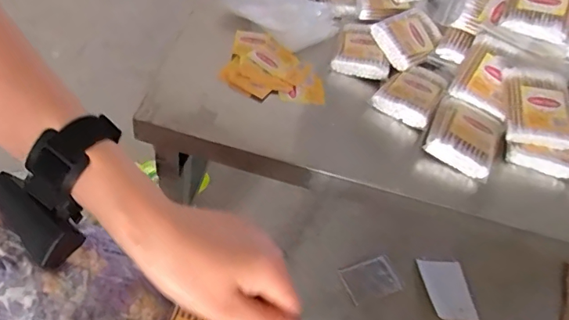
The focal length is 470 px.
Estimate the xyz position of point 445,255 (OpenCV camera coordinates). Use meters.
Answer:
(0.282, 0.172, 0.954)

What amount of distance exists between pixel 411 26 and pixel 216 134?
0.246 meters

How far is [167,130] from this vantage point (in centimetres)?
43.3

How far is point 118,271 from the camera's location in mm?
319

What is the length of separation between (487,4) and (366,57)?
14.0 centimetres

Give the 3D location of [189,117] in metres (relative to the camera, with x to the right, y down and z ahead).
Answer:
(-0.092, -0.041, 0.446)

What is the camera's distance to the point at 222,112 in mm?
456

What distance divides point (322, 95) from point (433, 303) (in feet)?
1.846

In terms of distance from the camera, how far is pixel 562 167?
1.572ft

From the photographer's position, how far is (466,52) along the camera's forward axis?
1.700 feet

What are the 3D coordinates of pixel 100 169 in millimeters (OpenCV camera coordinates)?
(-110, 6, 270)

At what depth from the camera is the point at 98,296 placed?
30.0 centimetres

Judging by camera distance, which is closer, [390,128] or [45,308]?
[45,308]

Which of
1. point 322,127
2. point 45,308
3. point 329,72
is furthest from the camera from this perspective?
point 329,72

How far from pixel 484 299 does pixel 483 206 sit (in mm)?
549

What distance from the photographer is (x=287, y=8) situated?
54.8 centimetres

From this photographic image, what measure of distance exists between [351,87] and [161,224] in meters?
0.304

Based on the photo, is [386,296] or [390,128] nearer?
[390,128]

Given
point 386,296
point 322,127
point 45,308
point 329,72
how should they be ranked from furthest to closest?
point 386,296
point 329,72
point 322,127
point 45,308

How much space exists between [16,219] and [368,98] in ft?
1.202

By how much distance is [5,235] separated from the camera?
11.37 inches

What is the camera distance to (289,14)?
53.5cm
